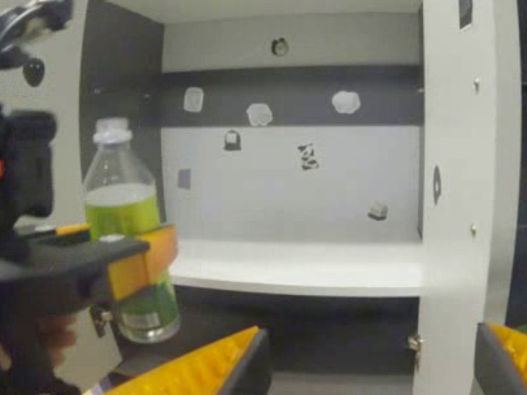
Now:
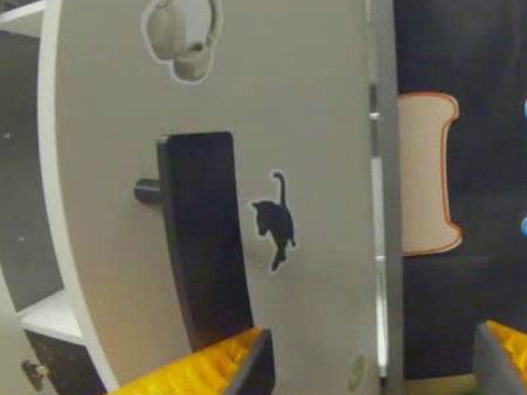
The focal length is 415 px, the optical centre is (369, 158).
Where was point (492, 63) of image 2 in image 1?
hidden
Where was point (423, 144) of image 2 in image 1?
hidden
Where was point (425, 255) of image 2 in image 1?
hidden
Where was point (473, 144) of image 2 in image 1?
hidden
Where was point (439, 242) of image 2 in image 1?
hidden
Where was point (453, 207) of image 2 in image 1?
hidden
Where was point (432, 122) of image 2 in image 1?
hidden
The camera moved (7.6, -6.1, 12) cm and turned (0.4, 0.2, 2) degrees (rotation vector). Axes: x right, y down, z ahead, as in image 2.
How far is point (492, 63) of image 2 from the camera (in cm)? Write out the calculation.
Same point in image 1: hidden, so can't triangulate
Estimated depth ≈ 70.6 cm
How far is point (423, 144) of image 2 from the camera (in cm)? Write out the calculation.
Same point in image 1: hidden, so can't triangulate
Estimated depth ≈ 72.7 cm
